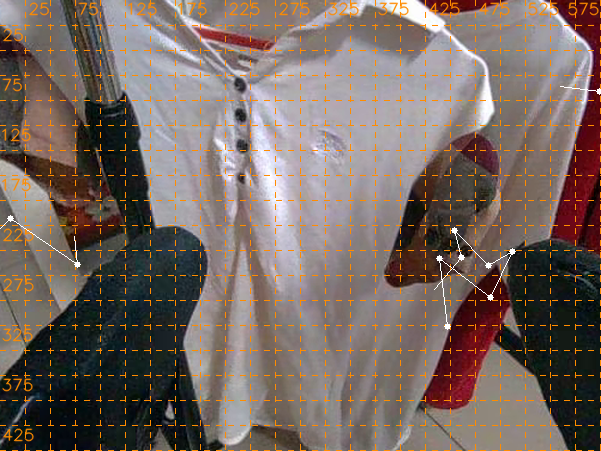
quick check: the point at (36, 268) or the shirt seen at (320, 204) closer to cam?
the shirt seen at (320, 204)
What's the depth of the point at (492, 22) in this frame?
0.384 meters
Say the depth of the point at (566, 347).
0.079 meters
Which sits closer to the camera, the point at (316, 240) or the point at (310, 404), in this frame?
the point at (316, 240)
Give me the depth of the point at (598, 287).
0.074 meters
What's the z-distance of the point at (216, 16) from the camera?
0.397 meters
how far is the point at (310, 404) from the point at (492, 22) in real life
0.459 meters
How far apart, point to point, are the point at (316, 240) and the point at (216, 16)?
0.210 meters
